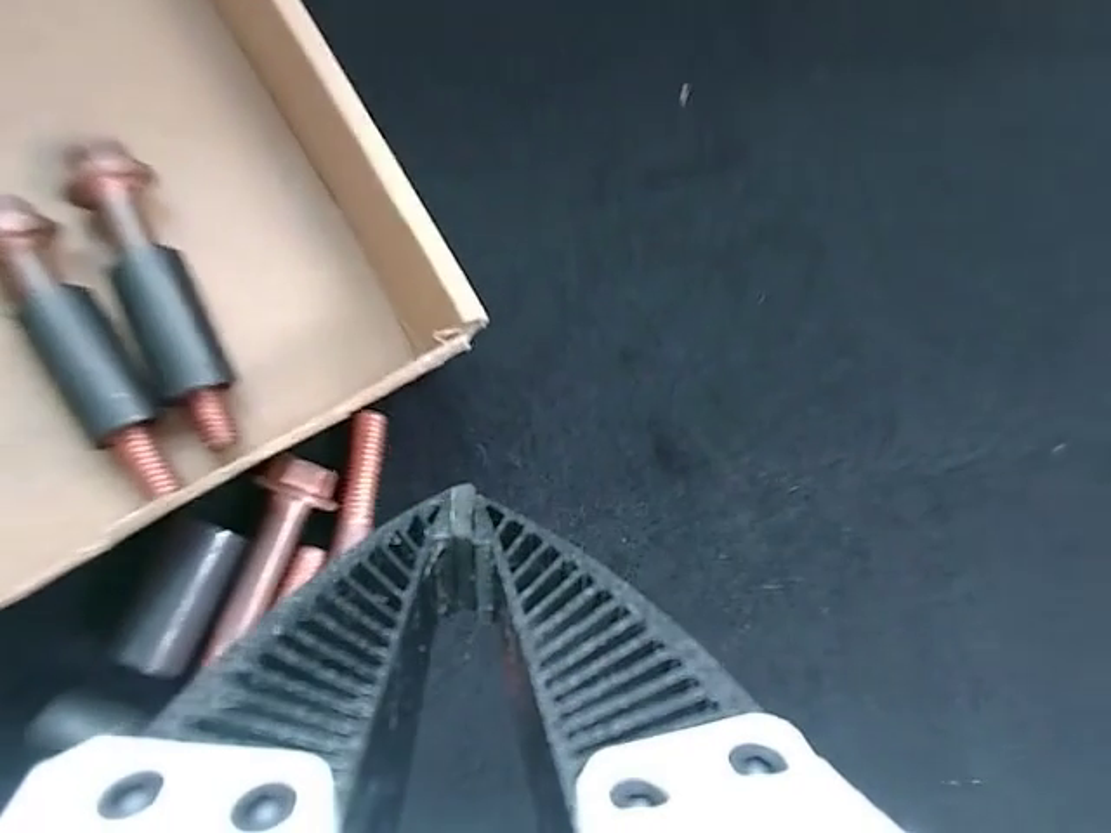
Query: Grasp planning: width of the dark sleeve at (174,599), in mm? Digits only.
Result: 15
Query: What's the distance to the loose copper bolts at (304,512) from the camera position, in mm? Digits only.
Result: 170
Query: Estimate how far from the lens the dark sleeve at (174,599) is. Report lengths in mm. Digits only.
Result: 157
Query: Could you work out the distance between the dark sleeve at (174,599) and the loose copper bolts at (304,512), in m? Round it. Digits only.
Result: 0.03
